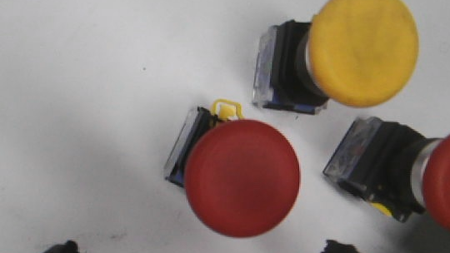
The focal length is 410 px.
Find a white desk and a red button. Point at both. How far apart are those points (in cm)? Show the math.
White desk: at (59, 121), depth ≈ 19.0 cm
Red button: at (242, 190), depth ≈ 13.1 cm
Difference across the image ≈ 8.4 cm
Depth difference = 19.0 - 13.1 = 5.9 cm
Straight-line distance = √(difference across the image² + depth difference²) = √(8.4² + 5.9²) = 10.3 cm
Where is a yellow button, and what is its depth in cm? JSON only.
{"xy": [362, 47], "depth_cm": 13.4}
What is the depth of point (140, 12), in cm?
19.2
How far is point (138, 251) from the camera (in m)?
0.205
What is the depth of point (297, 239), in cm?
22.0
